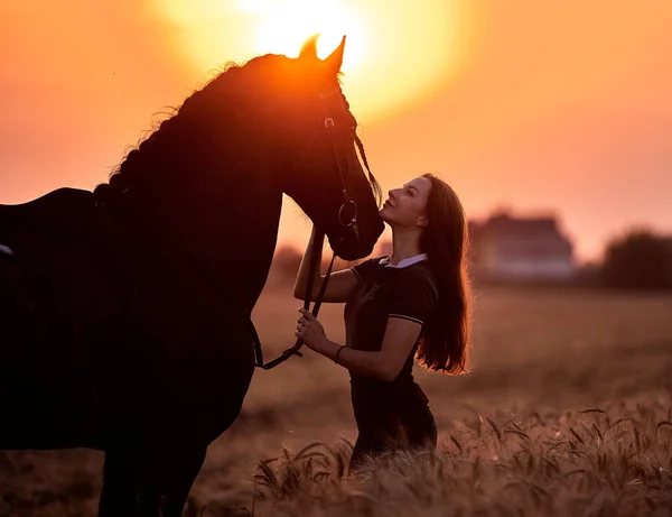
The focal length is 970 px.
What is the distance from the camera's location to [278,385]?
2141 cm

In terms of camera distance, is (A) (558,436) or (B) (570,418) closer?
(A) (558,436)

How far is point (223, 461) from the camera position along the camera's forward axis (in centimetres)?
1153

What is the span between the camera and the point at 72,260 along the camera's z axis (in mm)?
4902

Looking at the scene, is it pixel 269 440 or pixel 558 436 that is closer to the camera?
pixel 558 436

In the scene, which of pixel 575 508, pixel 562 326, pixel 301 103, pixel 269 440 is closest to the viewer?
pixel 575 508

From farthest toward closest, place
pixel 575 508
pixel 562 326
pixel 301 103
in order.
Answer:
pixel 562 326
pixel 301 103
pixel 575 508

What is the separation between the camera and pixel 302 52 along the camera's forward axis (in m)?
5.81

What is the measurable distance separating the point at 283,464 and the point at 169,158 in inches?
81.1

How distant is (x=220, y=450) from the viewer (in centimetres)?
1233

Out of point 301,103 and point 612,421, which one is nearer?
point 301,103

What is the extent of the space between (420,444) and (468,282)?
1.17 metres

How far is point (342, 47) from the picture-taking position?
5832 millimetres

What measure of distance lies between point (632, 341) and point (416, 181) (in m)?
27.8

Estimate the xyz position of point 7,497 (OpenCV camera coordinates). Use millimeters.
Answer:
(-2992, 2171, 8867)

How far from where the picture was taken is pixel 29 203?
16.5ft

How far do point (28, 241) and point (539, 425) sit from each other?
3.87 meters

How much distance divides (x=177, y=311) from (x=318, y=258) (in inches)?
60.2

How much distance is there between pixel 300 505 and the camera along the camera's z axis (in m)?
5.14

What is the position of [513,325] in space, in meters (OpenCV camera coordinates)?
(7.94, 3.00, 43.56)

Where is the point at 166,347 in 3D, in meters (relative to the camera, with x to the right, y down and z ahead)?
(-0.88, 0.46, 5.04)

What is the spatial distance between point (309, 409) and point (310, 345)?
1204cm

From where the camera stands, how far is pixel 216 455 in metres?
11.9
